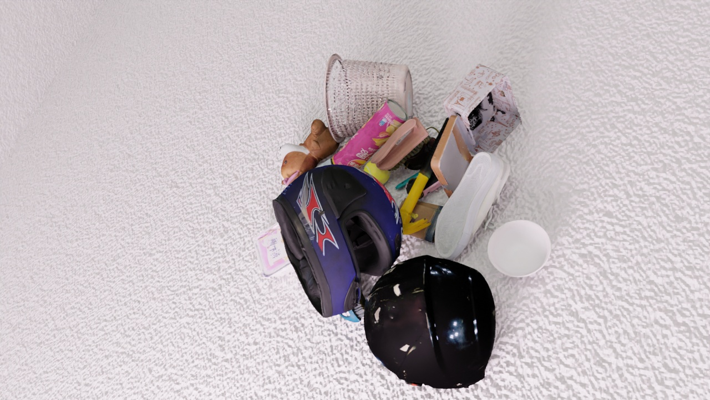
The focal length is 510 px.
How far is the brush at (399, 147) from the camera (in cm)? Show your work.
Edge pixels: (423, 125), (379, 168)
Physical size across the line of sight: about 14.4 cm
Apparent size = sqrt((423 - 379)^2 + (168 - 125)^2) = 62 px
Depth = focal length * physical size / apparent size = 510 * 14.4 / 62 = 118.5 cm
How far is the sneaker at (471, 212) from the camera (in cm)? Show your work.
Edge pixels: (499, 156), (439, 255)
Physical size across the line of sight: about 24.4 cm
Apparent size = sqrt((499 - 439)^2 + (255 - 156)^2) = 116 px
Depth = focal length * physical size / apparent size = 510 * 24.4 / 116 = 107.3 cm
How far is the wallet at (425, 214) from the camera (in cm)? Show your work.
Edge pixels: (429, 203), (420, 239)
Physical size across the line of sight: about 8.4 cm
Apparent size = sqrt((429 - 420)^2 + (239 - 203)^2) = 37 px
Depth = focal length * physical size / apparent size = 510 * 8.4 / 37 = 115.8 cm
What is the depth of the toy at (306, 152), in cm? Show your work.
Edge pixels: (282, 182), (336, 141)
Physical size across the line of sight: about 18.2 cm
Apparent size = sqrt((336 - 282)^2 + (182 - 141)^2) = 68 px
Depth = focal length * physical size / apparent size = 510 * 18.2 / 68 = 136.5 cm
